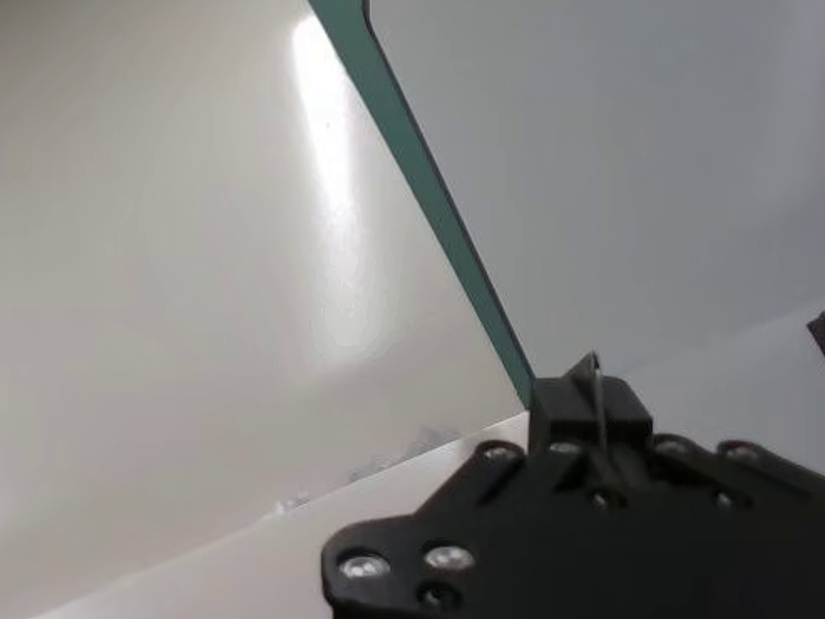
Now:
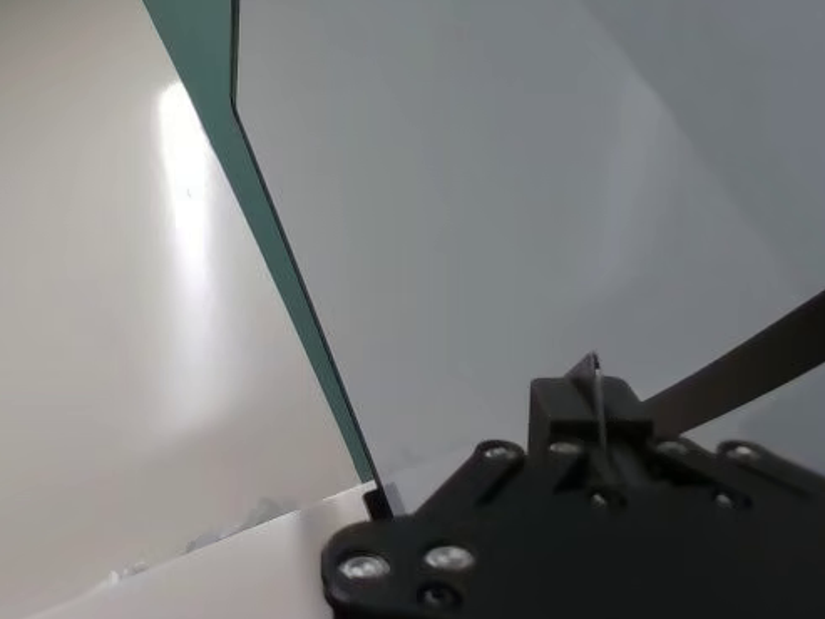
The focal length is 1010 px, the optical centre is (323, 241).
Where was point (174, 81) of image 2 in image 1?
[307, 13]
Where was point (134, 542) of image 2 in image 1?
[296, 476]
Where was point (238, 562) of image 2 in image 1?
[402, 494]
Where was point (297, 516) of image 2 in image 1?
[457, 445]
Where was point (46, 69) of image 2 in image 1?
[178, 11]
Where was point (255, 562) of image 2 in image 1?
[419, 494]
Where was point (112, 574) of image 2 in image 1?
[277, 506]
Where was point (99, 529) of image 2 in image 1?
[261, 464]
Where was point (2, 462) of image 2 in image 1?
[163, 401]
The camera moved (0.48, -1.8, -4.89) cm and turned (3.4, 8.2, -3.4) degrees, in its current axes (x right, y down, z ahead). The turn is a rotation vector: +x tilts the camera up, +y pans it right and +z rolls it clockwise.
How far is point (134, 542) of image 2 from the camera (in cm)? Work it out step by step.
In image 1: (296, 476)
Lens distortion: small
With the camera's turn undone = (296, 476) rotated by (-3.4, -8.2, 3.4) degrees = (132, 538)
Shift in y = 538 - 542 = -4 px, too small to triangulate
Depth: about 127.8 cm
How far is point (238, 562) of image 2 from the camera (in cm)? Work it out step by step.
In image 1: (402, 494)
Lens distortion: small
With the camera's turn undone = (402, 494) rotated by (-3.4, -8.2, 3.4) degrees = (240, 559)
Shift in y = 559 - 562 = -3 px, too small to triangulate
Depth: about 114.6 cm
